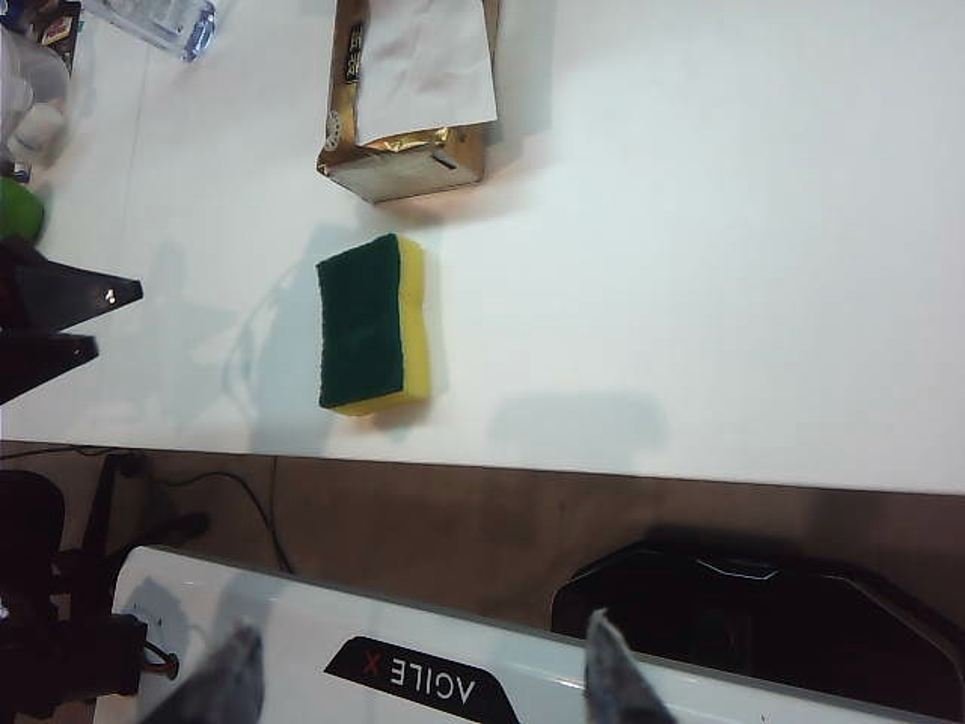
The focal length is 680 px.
- Tell me if the fingertips are on the left or right side of the sponge as seen in the image.
- Right
- Can you tell me whether the box at (438, 159) is more than 70 cm from the gripper's fingertips in a straight line? Yes or no?
- No
- would the gripper's fingertips end up short of the sponge after going 15 cm forward? Yes or no?
- Yes
- The sponge stays where it is. Does the box at (438, 159) need to move up or down in the image to get there?
- Down
